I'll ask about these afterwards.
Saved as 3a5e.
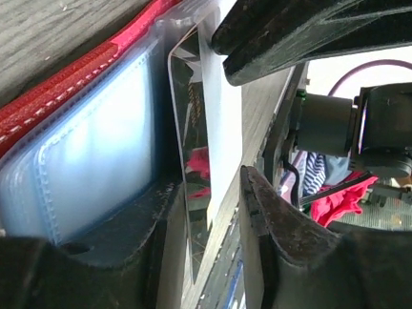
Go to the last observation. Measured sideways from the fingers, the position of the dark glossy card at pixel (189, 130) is 7 mm to the left.
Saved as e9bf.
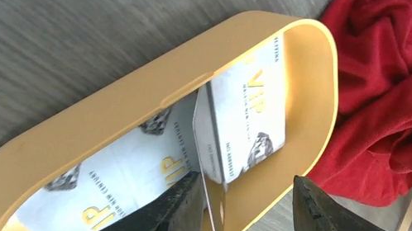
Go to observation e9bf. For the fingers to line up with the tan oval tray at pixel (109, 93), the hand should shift 56 mm to the left.
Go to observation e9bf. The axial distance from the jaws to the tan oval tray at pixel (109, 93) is 25 mm.
